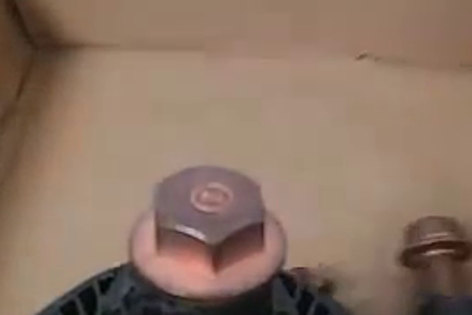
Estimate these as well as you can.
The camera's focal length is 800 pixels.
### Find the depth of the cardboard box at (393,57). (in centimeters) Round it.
27 cm.

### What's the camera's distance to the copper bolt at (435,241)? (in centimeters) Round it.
23 cm.

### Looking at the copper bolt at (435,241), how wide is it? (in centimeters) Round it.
2 cm.

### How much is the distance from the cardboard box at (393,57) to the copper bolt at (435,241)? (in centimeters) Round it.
7 cm.

